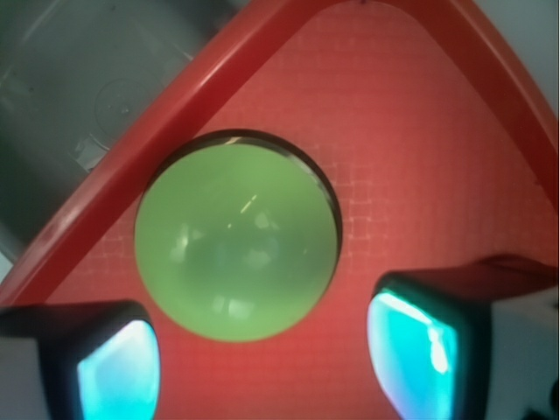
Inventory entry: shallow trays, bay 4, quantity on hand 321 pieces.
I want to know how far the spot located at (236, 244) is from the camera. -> Somewhere near 97 millimeters.
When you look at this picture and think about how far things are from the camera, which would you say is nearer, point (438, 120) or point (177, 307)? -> Should be point (177, 307).
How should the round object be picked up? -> Grip it gently by opposite sides of its rim, taking care not to knock the raised tray edge beside it.
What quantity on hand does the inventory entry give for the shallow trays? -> 321 pieces
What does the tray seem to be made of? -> It seems to be made of plastic.
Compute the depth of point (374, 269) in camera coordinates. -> Maybe 135 millimeters.
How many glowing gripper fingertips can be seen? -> Two
